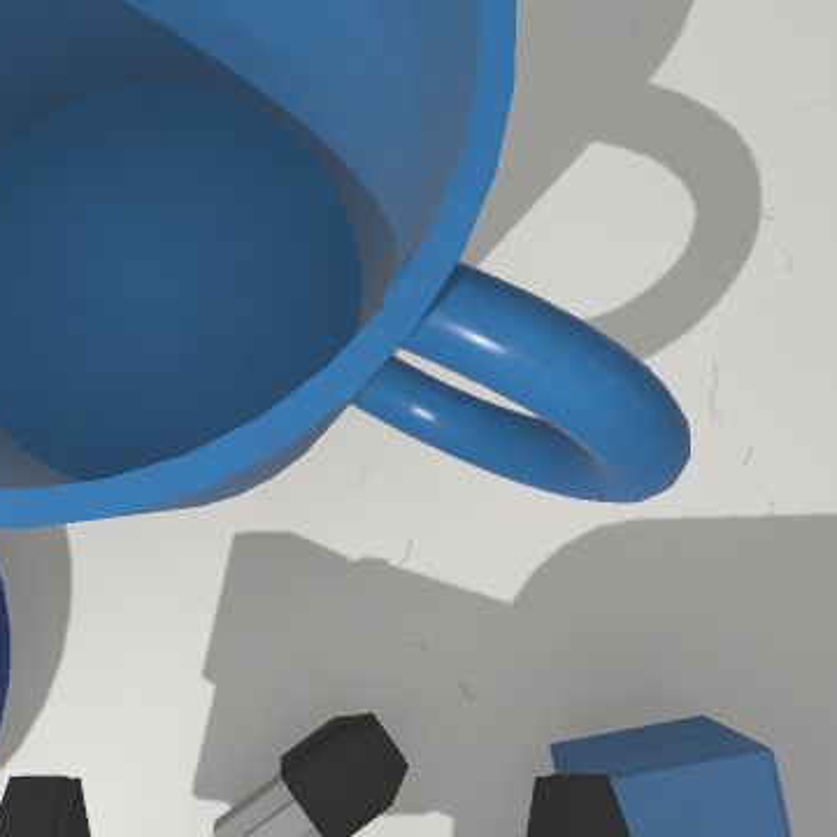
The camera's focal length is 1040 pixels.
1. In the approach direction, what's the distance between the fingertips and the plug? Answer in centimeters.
2.7
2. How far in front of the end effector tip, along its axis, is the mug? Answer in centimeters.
8.8
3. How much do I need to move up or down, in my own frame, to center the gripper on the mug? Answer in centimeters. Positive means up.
4.5
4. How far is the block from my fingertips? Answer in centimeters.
6.1
